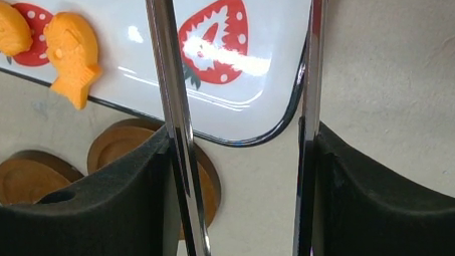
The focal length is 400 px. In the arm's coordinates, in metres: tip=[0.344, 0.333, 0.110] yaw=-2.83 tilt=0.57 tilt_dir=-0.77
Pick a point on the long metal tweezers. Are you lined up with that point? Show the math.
Long metal tweezers: pixel (188, 186)
Going straight down, the gripper lands at: (289, 53)
Error right in the picture ≈ -0.006 m
Error up in the picture ≈ -0.003 m
Picture right, in the arm's axes = (cos(yaw), sin(yaw)) = (cos(-2.83), sin(-2.83)) = (-0.952, -0.307)
Picture up, in the arm's axes = (-sin(yaw), cos(yaw)) = (0.307, -0.952)
Move = error right · picture right + error up · picture up = -0.006 · (-0.952, -0.307) + (-0.003) · (0.307, -0.952) = (0.005, 0.005) m
New position = tip + move = (0.344, 0.333) + (0.005, 0.005) = (0.349, 0.338) m
Length of the move = √(0.005² + 0.005²) = 0.007 m
Lined up (within 0.02 m)? 0.007 < 0.02, so yes
